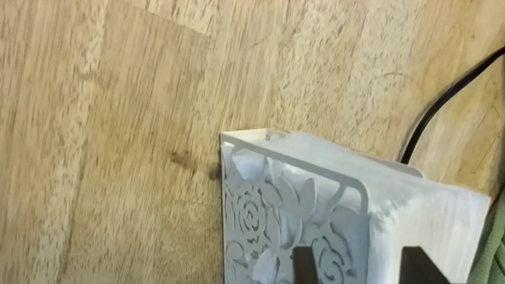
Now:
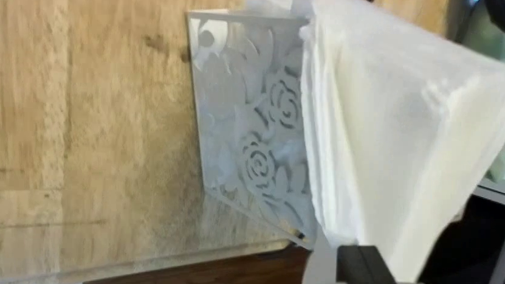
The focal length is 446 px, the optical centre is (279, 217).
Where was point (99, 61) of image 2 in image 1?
[115, 176]
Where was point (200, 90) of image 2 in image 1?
[227, 212]
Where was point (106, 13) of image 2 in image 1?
[130, 127]
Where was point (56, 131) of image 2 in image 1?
[52, 252]
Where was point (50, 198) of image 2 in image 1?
out of view
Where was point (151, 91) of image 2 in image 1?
[170, 210]
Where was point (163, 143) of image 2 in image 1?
[176, 267]
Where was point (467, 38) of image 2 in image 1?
out of view
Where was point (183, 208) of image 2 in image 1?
out of view
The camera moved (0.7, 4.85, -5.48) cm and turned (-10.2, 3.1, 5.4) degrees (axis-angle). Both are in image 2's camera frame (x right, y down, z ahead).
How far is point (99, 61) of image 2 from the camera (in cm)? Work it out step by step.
In image 1: (115, 176)
Lens distortion: small
With the camera's turn undone = (115, 176) rotated by (10.2, -3.1, -5.4) degrees = (74, 110)
Shift in y = 110 − 61 = 49 px
Pixels from centre = 110 − 217 = -107 px
Depth = (focal length × move down − pixels from centre × move ahead) ÷ shift = (446 × 4.85 − (-107) × (-5.48)) ÷ 49 = (2163.1 − 586.36) ÷ 49 = 1576.74 ÷ 49 = 32.2 cm
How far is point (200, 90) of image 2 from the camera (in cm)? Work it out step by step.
In image 1: (227, 212)
Lens distortion: small
With the camera's turn undone = (227, 212) rotated by (10.2, -3.1, -5.4) degrees = (197, 138)
Shift in y = 138 − 90 = 48 px
Pixels from centre = 138 − 217 = -79 px
Depth = (focal length × move down − pixels from centre × move ahead) ÷ shift = (446 × 4.85 − (-79) × (-5.48)) ÷ 48 = (2163.1 − 432.92) ÷ 48 = 1730.18 ÷ 48 = 36.0 cm
